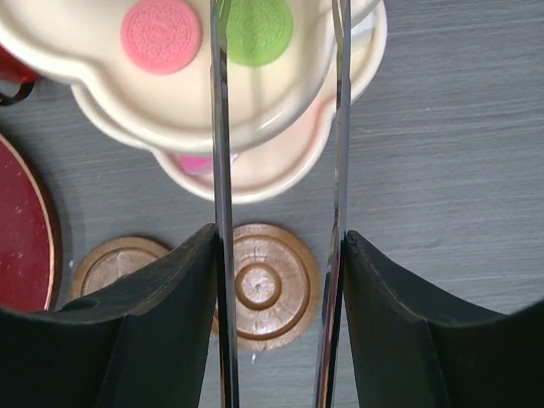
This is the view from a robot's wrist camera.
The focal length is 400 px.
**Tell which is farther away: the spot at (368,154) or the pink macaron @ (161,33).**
The spot at (368,154)

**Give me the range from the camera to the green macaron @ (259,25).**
8 in

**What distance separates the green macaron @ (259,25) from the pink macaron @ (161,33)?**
2 in

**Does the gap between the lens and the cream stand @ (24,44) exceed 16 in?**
No

